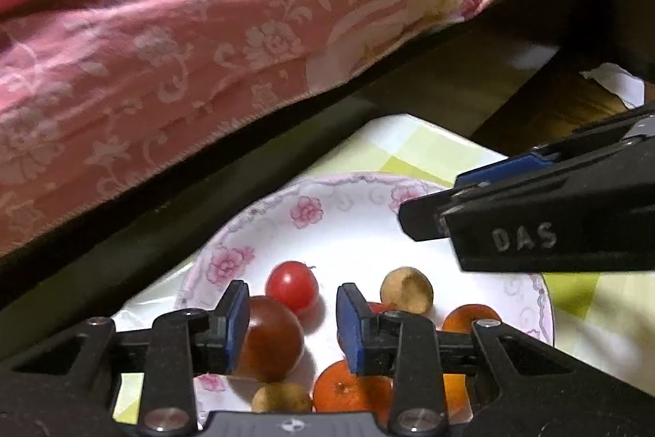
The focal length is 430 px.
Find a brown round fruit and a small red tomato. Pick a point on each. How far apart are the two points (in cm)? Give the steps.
Brown round fruit: pixel (406, 289), depth ≈ 20.1 cm
Small red tomato: pixel (292, 286), depth ≈ 21.1 cm
Difference across the image ≈ 5.6 cm
Depth difference = 21.1 - 20.1 = 1.0 cm
Straight-line distance = √(difference across the image² + depth difference²) = √(5.6² + 1.0²) = 5.7 cm
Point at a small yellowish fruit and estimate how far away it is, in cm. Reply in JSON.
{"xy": [280, 398], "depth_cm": 16.7}
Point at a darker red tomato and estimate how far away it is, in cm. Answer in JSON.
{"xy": [271, 346], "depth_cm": 17.8}
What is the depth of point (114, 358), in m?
0.083
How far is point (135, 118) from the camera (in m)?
0.226
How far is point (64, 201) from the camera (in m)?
0.211
